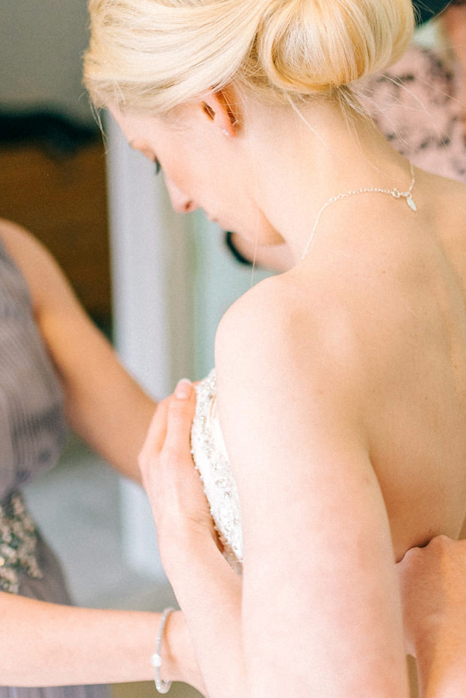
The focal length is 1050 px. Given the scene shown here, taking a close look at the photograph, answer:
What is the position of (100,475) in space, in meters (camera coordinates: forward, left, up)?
(3.65, 0.46, -0.44)

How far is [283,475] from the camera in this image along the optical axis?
2.41 ft

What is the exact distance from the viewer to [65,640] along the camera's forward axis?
1.08 meters

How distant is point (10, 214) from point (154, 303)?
1852 mm

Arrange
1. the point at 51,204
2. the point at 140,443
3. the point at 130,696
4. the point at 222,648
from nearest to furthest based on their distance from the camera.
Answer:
1. the point at 222,648
2. the point at 140,443
3. the point at 130,696
4. the point at 51,204

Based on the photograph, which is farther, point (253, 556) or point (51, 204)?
point (51, 204)

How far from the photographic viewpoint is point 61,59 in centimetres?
552

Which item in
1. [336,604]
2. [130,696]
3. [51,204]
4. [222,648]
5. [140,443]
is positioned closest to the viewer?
[336,604]

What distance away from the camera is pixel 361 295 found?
2.70 ft

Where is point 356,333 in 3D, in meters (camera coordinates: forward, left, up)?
(0.80, -0.09, 0.01)

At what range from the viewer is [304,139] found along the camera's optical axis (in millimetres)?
939

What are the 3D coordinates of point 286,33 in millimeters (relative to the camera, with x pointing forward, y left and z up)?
(867, -44, 262)

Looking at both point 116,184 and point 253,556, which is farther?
point 116,184

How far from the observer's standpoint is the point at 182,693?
101 inches

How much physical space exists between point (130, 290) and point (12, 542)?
1.52 m

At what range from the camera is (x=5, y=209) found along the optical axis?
4.43 m

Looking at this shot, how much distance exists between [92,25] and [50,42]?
4.72 metres

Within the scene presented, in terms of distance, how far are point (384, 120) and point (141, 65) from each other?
94 cm

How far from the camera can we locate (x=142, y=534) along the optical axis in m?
3.10

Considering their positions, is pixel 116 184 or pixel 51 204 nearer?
pixel 116 184

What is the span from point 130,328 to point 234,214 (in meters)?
1.88

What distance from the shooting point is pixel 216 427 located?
1.01m

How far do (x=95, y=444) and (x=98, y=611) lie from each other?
0.46 metres
